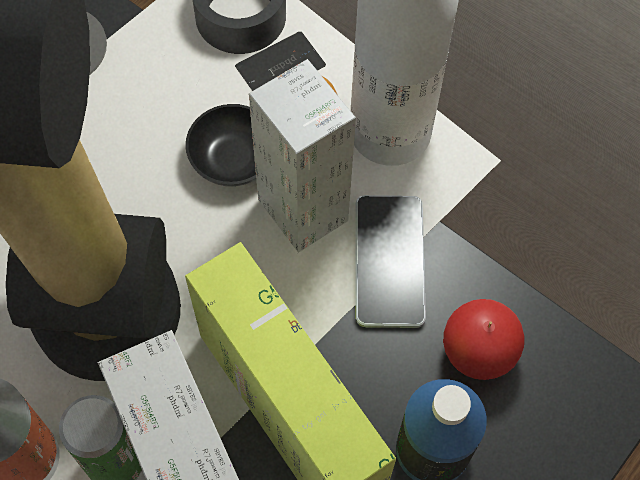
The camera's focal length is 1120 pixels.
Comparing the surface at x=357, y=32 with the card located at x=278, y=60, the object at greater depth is the card located at x=278, y=60.
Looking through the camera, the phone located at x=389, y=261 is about 44.1 inches away.
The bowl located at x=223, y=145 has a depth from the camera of 46.4 inches.
